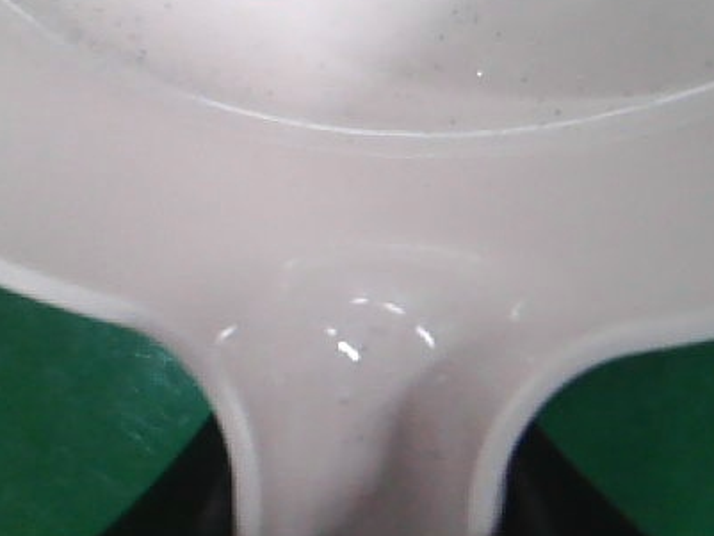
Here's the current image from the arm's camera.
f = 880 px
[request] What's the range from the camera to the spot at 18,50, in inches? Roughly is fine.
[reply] 5 inches
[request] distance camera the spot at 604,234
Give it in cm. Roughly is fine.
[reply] 12 centimeters
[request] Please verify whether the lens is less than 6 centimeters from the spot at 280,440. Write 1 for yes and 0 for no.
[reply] 0
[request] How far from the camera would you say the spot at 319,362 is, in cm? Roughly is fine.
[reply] 10 centimeters
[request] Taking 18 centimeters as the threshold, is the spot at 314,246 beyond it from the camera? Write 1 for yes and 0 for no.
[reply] 0
